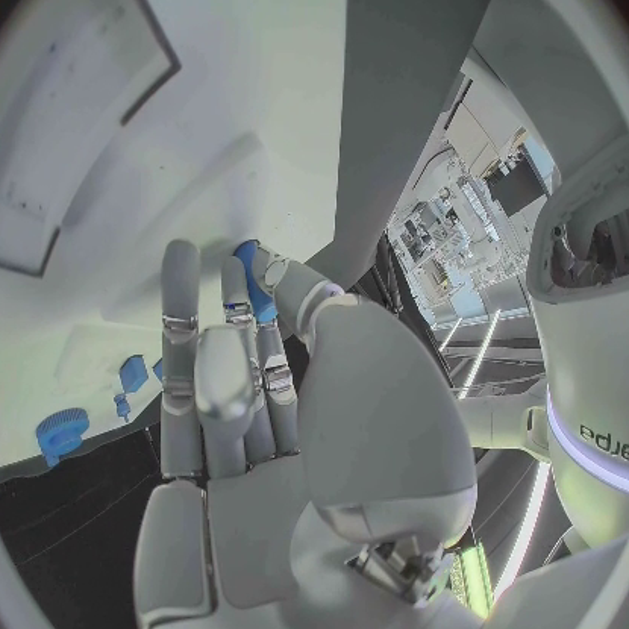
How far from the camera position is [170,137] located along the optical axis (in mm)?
51

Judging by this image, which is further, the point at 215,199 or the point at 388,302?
the point at 388,302

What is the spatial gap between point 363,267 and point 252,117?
490 millimetres

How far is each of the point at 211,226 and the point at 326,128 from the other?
7.7 centimetres

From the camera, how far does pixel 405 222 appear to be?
10.270 feet

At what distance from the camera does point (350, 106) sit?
9.2 centimetres

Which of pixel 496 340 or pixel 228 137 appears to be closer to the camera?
pixel 228 137

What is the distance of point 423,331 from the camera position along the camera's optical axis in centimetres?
141.4

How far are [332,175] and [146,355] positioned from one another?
0.622 ft

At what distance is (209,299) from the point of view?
0.497 feet

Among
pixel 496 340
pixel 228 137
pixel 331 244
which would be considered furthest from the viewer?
pixel 496 340

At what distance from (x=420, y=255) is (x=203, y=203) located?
11.726 ft

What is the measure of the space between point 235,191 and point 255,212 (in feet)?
0.077

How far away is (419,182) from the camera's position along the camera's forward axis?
6.707 ft

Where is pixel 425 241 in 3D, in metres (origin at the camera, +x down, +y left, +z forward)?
(-0.986, -1.823, 3.021)

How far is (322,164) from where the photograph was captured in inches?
4.76

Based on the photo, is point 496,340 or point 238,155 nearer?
point 238,155

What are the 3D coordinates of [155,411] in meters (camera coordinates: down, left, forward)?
(0.142, 0.303, 0.297)

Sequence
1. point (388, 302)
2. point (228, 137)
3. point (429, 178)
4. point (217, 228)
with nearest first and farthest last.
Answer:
point (228, 137) → point (217, 228) → point (388, 302) → point (429, 178)

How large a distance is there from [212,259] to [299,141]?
77 millimetres

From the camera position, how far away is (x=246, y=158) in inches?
3.26

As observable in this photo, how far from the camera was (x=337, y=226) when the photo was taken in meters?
0.219

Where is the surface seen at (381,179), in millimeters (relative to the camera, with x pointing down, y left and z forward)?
(-113, -69, 190)
